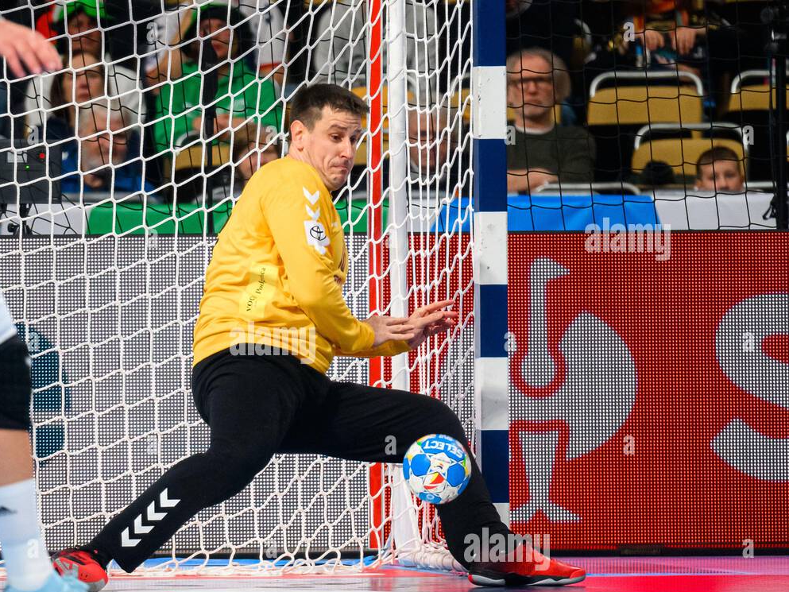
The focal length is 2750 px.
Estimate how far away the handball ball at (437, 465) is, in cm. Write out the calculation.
Opposite edges: (437, 434), (437, 505)
True span ≈ 21.6 cm
Apparent span = 505 - 434 = 71 px
Depth = focal length × true span / apparent span = 2750 × 21.6 / 71 = 836.6 cm
